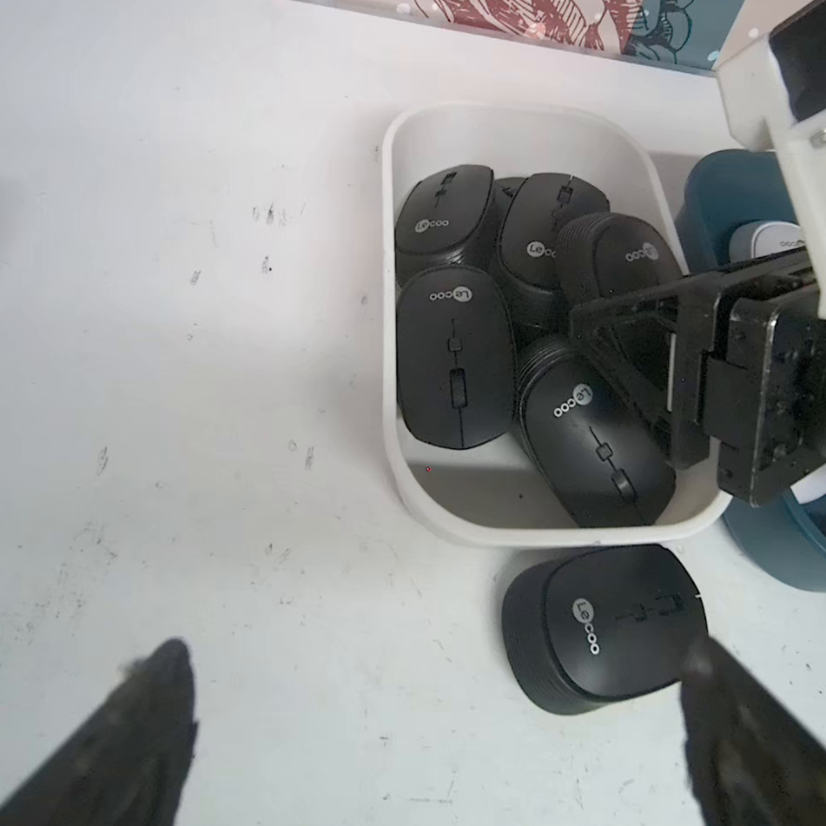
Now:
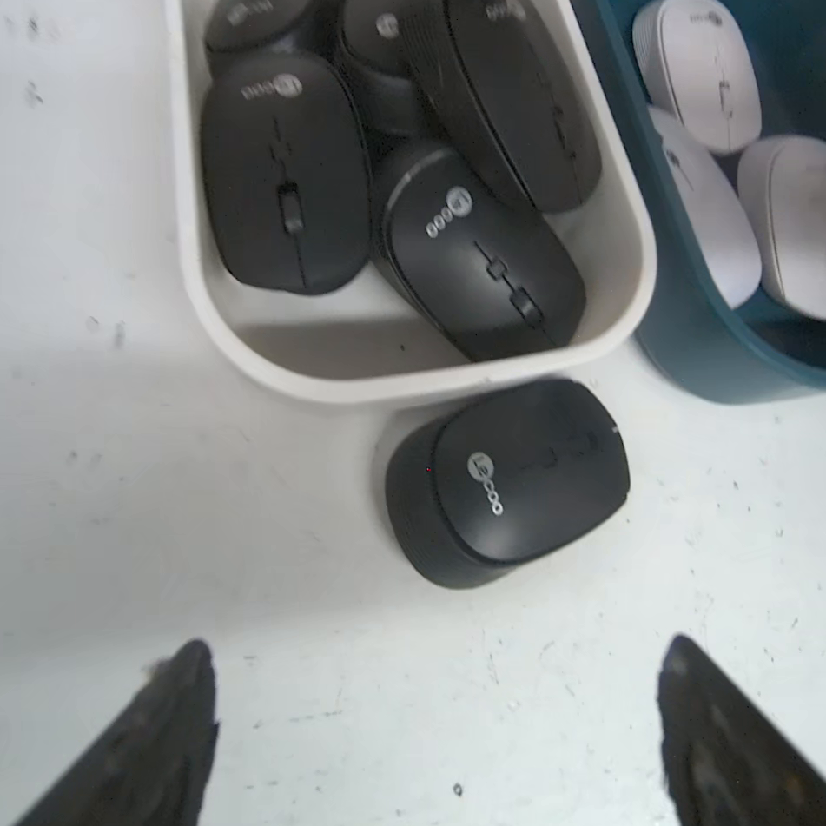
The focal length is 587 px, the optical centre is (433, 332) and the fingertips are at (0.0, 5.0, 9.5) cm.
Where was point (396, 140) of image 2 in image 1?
[536, 333]
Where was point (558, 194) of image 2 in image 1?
[661, 401]
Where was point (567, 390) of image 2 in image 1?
[657, 554]
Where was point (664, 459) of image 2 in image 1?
[740, 630]
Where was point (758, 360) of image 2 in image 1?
out of view
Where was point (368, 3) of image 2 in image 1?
[521, 228]
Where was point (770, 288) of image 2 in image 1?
out of view
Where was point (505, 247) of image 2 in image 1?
[613, 434]
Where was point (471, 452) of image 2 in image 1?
[576, 596]
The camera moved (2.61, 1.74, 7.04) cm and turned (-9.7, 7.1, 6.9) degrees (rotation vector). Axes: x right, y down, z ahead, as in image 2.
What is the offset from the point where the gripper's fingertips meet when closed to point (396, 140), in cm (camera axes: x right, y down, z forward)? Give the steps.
Match in image 1: (536, 333)
Lens distortion: small, but non-square pixels can throw off triangulation
Depth: about 24.7 cm
Right of the camera: about -1.5 cm
Down from the camera: about -7.6 cm
From the fingertips = (right, down, depth) - fingertips = (-1.5, -7.6, 24.7) - (0.0, 5.0, 9.5) = (-1.5, -12.6, 15.2) cm
Between the fingers? no
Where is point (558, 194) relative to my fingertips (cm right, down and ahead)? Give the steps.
Match in image 1: (661, 401)
Lens distortion: small, but non-square pixels can throw off triangulation
Depth: about 21.2 cm
Right of the camera: about 4.5 cm
Down from the camera: about -4.6 cm
From the fingertips = (right, down, depth) - fingertips = (4.5, -4.6, 21.2) - (0.0, 5.0, 9.5) = (4.5, -9.6, 11.7) cm
Between the fingers? no
